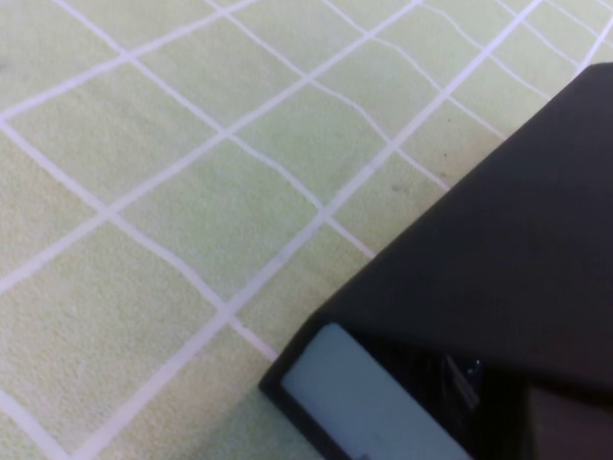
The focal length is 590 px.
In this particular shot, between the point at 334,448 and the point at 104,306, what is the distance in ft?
0.20

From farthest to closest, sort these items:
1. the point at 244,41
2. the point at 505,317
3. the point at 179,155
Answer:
the point at 244,41 > the point at 179,155 > the point at 505,317

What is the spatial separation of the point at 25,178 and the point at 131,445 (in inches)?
2.80

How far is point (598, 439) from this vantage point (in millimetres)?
72

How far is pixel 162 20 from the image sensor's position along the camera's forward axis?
0.20 metres

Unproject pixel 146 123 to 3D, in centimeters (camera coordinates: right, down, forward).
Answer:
(-4.6, -3.1, 17.1)

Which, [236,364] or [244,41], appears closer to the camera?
[236,364]

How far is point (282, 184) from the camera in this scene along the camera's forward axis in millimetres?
175

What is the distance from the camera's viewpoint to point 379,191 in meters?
0.19

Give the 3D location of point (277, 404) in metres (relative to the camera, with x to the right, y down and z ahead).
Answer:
(-0.007, 0.040, 0.136)

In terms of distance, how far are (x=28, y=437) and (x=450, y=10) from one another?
0.810 ft

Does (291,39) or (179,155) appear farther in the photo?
(291,39)

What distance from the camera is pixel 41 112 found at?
16.0 centimetres

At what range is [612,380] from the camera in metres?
0.09

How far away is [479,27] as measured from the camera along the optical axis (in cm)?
27.7

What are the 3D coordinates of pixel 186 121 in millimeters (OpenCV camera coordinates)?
(-36, -33, 177)

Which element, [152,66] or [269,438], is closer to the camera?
[269,438]

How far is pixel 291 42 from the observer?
0.22m

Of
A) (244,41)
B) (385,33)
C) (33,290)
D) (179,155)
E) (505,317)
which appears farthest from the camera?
(385,33)

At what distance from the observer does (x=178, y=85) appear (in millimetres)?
185
